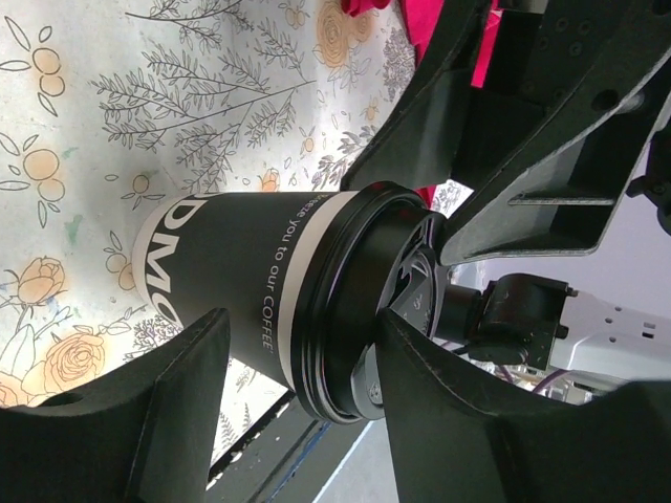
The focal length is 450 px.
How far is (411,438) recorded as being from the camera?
3.97 inches

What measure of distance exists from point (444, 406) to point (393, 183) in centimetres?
9.6

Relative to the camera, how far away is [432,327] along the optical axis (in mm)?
185

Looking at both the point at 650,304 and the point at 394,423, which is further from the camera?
the point at 650,304

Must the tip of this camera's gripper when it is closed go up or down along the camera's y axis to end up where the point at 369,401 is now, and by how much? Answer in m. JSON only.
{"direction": "down", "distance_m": 0.031}

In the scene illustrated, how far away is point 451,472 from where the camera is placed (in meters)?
0.07

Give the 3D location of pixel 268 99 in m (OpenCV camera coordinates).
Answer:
(-0.039, -0.088, 0.260)

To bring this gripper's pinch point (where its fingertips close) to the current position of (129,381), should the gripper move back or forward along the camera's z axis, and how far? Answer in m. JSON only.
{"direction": "back", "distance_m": 0.067}

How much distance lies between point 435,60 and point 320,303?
0.14 m

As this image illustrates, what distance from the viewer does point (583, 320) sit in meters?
0.41

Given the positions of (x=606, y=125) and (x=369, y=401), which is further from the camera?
(x=606, y=125)

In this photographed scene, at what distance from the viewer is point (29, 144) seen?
0.15 meters

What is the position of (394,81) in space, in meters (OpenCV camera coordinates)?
(0.050, -0.147, 0.394)

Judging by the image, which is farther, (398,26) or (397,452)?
(398,26)

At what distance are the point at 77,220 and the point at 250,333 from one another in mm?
86

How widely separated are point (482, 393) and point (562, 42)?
171 millimetres

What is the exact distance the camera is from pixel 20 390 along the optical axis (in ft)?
0.54

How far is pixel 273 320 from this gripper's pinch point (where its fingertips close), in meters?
0.01

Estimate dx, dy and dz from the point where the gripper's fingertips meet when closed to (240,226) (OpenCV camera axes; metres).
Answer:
(-0.024, -0.029, 0.017)

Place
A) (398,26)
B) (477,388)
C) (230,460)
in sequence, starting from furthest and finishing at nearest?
(398,26), (230,460), (477,388)

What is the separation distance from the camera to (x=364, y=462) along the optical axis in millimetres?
475

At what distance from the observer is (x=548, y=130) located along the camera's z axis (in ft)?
0.54

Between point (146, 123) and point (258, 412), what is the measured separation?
7.90 inches

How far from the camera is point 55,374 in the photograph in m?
0.18

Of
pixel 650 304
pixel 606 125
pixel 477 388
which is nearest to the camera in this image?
pixel 477 388

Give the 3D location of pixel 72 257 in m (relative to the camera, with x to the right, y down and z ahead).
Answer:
(-0.106, 0.002, 0.175)

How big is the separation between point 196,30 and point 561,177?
174 millimetres
